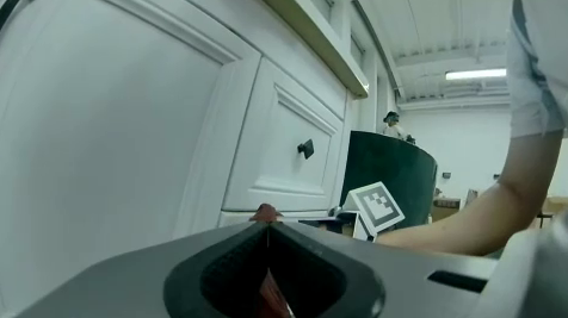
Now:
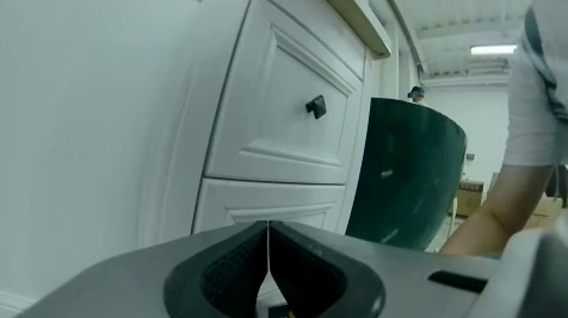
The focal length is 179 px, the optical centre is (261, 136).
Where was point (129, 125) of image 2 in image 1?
[167, 173]
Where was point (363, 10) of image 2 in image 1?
[345, 60]
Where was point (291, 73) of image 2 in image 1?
[287, 122]
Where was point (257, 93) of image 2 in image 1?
[262, 142]
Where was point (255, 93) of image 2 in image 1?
[261, 142]
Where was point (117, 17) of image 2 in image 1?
[155, 79]
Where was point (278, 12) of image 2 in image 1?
[280, 72]
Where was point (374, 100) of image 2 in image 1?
[353, 133]
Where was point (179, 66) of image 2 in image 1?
[206, 123]
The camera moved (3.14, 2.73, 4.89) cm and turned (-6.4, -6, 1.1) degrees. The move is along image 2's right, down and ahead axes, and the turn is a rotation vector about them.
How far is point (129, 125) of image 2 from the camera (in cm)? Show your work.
Match in image 1: (167, 173)
Lens distortion: too large to triangulate
Depth by eye ≈ 12.4 cm
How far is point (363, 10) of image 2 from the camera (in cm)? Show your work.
Match in image 1: (345, 60)
Lens distortion: too large to triangulate
Depth by eye ≈ 26.1 cm
